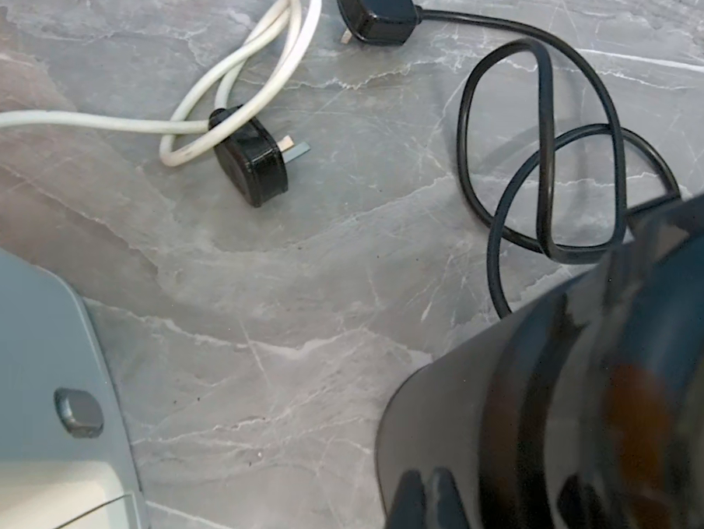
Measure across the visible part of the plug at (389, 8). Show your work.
Real span ≈ 5.0 cm
Edges: (338, 5), (418, 10)
Span in pixels = √((418 − 338)² + (10 − 5)²) = 80 px
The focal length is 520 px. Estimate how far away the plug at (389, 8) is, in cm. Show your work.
Distance = focal length × real span ÷ span in pixels = 520 × 5.0 ÷ 80 = 32.5 cm
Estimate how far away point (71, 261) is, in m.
0.270
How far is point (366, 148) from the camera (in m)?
0.323
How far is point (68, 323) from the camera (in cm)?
23.8
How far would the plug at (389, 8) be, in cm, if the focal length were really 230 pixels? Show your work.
Distance = focal length × real span ÷ span in pixels = 230 × 5.0 ÷ 80 = 14.4 cm
